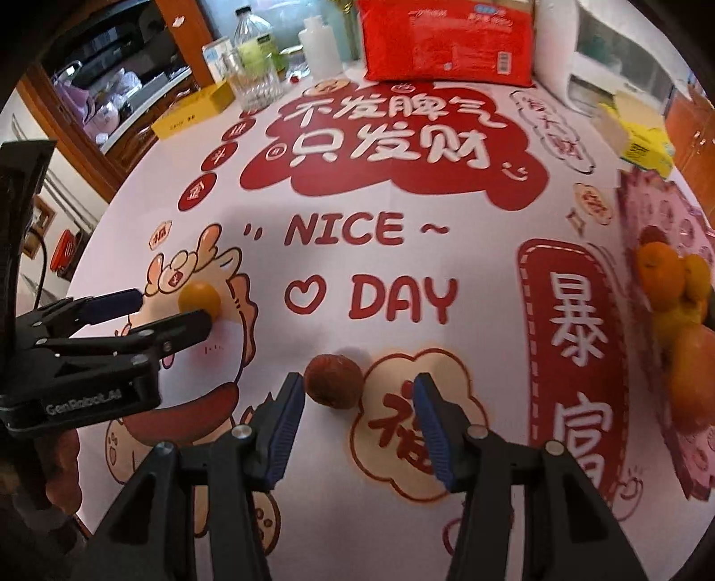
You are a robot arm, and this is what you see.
Q: How far away from the viewer does pixel x=515, y=262 sit? [centimeters] Tell me briefly.
A: 17cm.
Q: In this picture, how far from the camera is pixel x=384, y=494? [centimeters] Tell me briefly.
A: Roughly 13cm from the viewpoint.
Q: Please identify which of pixel x=248, y=193 and pixel x=577, y=255 is nearest the camera. Tell me briefly.
A: The closer one is pixel x=577, y=255.
Q: Compute the norm of the vector from pixel x=384, y=494 to pixel x=248, y=193. [centimeters] Tell me briefly.
A: roughly 27cm
Q: Depth-wise, pixel x=578, y=388 or pixel x=219, y=152: which comes first? Tell me briefly.
A: Pixel x=578, y=388 is nearer.
Q: For the log: distance between pixel x=340, y=127 and pixel x=578, y=388? [centimeters] Tell me briefly.
A: 33cm or so.
Q: Tell me how far into the scene pixel x=340, y=127 sits, measured from the camera. [centimeters] Tell me briefly.
A: Approximately 26cm.
